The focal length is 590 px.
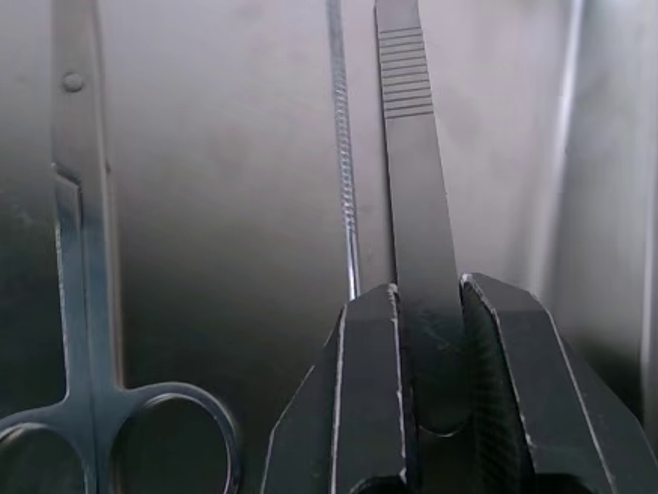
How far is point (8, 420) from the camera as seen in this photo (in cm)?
9.5

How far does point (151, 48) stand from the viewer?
11.9cm

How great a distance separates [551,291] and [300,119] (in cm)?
5.5

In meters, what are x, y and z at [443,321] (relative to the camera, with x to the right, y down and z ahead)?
(0.021, 0.014, 0.109)

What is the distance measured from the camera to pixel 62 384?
0.098 meters

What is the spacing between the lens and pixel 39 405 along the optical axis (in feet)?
0.318

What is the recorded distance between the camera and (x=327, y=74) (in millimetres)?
115

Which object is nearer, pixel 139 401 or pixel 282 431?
pixel 282 431

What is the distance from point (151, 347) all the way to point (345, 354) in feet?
0.127

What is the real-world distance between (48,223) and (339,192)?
52mm

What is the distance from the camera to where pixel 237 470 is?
9.2 centimetres

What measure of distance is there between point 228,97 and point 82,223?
0.036 metres

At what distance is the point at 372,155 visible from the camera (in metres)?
0.108

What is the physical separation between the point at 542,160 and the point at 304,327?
5.4cm

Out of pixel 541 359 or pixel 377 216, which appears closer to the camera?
pixel 541 359

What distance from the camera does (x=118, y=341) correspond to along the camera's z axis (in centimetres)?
10.1

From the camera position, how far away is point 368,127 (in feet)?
0.362

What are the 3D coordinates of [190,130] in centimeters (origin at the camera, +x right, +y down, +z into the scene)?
(-2.6, -2.2, 11.3)

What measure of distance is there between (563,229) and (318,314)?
1.78 inches

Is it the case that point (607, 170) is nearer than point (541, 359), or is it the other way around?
point (541, 359)

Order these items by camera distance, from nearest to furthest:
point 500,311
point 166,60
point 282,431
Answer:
point 282,431 → point 500,311 → point 166,60

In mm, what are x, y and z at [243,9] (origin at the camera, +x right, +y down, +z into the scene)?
(-18, -49, 125)

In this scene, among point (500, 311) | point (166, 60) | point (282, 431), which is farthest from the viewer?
point (166, 60)
